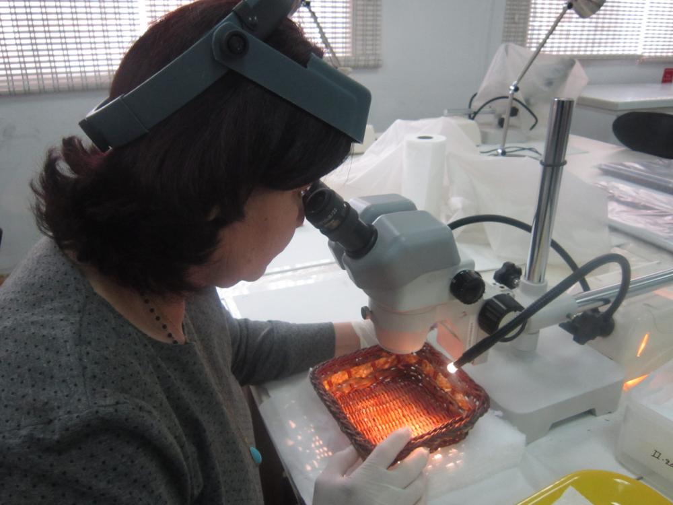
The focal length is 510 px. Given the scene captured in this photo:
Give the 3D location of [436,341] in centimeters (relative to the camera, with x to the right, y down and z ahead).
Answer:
(18, 16, 93)

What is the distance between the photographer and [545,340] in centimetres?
93

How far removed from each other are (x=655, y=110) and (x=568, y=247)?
7.00 ft

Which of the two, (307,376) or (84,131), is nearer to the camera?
(84,131)

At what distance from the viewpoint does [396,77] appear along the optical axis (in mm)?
2746

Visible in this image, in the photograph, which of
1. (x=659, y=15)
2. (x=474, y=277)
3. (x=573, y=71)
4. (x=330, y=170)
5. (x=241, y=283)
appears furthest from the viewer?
(x=659, y=15)

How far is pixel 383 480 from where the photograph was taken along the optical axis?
0.66 meters

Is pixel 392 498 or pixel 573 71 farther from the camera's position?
pixel 573 71

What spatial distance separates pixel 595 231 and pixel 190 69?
3.77 ft

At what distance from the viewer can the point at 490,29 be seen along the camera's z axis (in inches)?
113

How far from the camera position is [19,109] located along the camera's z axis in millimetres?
2172

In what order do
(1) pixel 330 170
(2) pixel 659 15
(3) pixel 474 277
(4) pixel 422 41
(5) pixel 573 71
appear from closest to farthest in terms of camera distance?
(1) pixel 330 170, (3) pixel 474 277, (5) pixel 573 71, (4) pixel 422 41, (2) pixel 659 15

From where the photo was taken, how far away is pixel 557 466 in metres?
0.75

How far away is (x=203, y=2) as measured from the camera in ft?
1.75

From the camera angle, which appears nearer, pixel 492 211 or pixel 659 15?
pixel 492 211

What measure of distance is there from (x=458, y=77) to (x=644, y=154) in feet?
3.61

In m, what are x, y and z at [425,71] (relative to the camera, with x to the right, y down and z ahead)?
(0.49, -1.00, 2.80)

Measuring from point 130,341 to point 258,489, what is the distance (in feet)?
1.09

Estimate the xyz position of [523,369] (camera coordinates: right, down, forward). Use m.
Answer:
(0.32, 0.20, 0.86)

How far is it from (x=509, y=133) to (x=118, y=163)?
220 centimetres

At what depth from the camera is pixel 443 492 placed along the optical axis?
0.70m

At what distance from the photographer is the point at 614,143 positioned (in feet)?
10.9

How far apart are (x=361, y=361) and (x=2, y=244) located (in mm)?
2133
